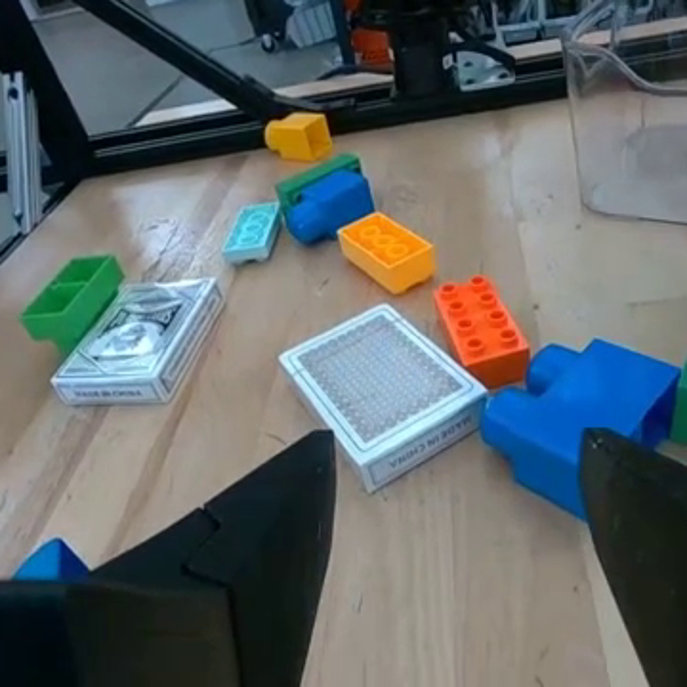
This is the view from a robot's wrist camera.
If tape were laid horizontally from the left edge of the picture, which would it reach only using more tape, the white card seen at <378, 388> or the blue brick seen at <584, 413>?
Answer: the blue brick
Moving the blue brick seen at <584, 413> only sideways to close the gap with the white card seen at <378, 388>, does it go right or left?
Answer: left
